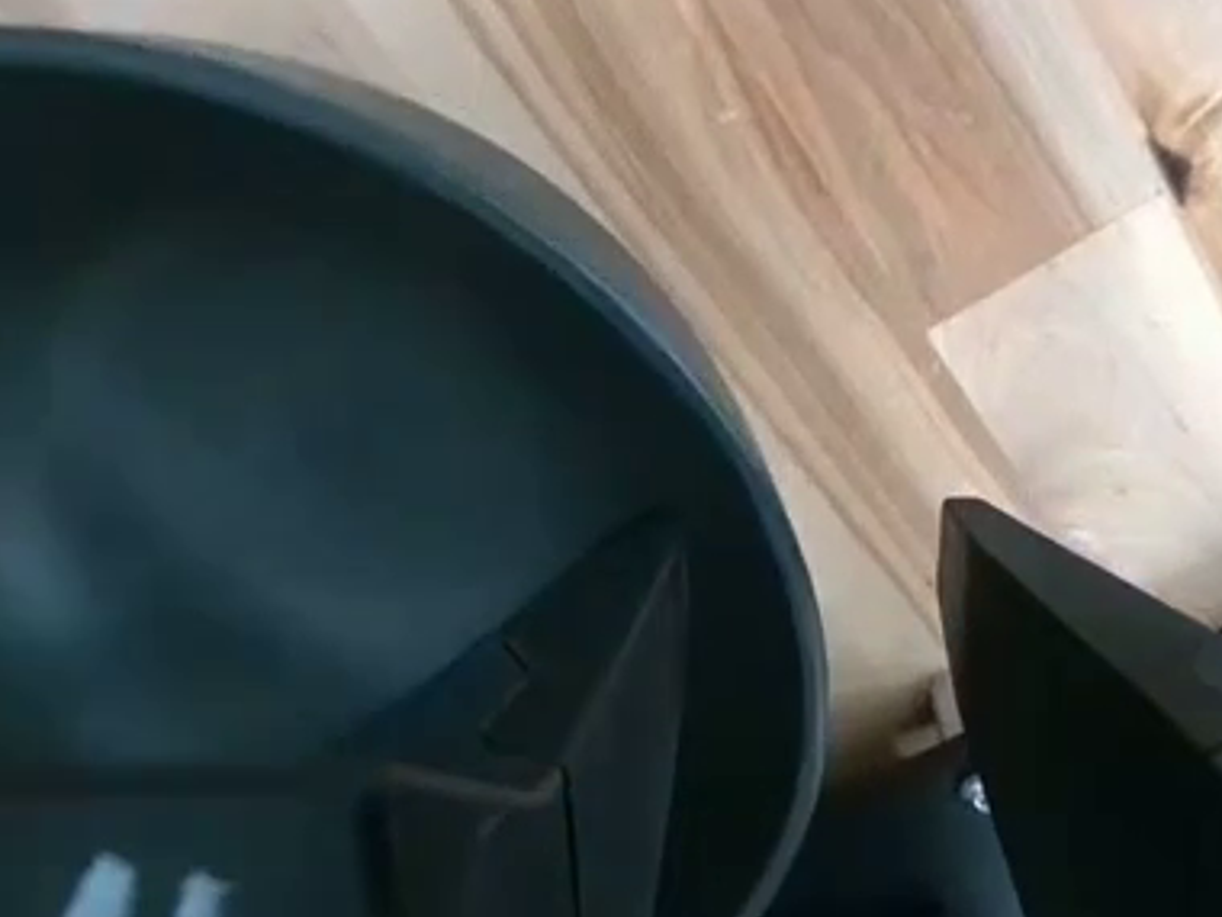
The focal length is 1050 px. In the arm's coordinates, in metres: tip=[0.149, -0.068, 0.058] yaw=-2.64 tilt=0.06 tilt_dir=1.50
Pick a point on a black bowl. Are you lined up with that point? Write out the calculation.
Black bowl: at (188, 381)
Going straight down, the gripper lands at: (806, 300)
Offset right in the image ≈ -0.095 m
Offset up in the image ≈ -0.004 m
Image right, in the arm's axes = (cos(yaw), sin(yaw)) = (cos(-2.64), sin(-2.64)) = (-0.877, -0.481)
Image up, in the arm's axes = (-sin(yaw), cos(yaw)) = (0.481, -0.877)
Move = offset right * image right + offset up * image up = -0.095 * (-0.877, -0.481) + (-0.004) * (0.481, -0.877) = (0.081, 0.049) m
Goal = tip + move = (0.149, -0.068) + (0.081, 0.049) = (0.230, -0.019) m
Length of the move = sqrt(0.081^2 + 0.049^2) = 0.095 m
Lined up (within 0.02 m)? 0.095 >= 0.02, so no
